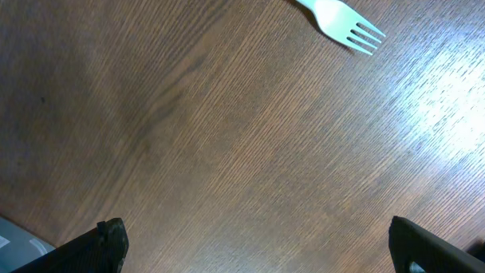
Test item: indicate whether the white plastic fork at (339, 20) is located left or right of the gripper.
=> right
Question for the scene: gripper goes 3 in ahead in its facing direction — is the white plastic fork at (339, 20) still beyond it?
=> yes
